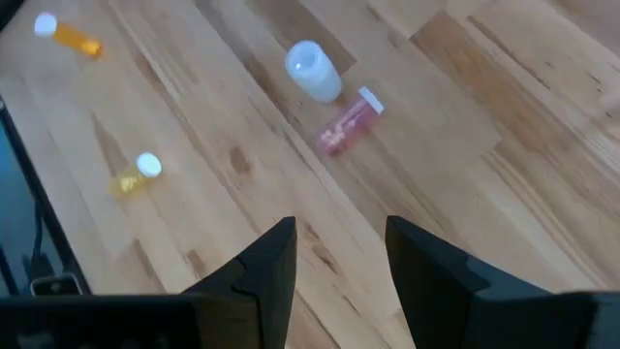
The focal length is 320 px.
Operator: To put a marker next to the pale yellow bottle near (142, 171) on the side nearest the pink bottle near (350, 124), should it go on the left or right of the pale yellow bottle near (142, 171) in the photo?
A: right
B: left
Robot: A
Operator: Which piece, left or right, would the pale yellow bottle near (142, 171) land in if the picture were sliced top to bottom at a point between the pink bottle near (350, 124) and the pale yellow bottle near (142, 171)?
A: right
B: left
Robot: B
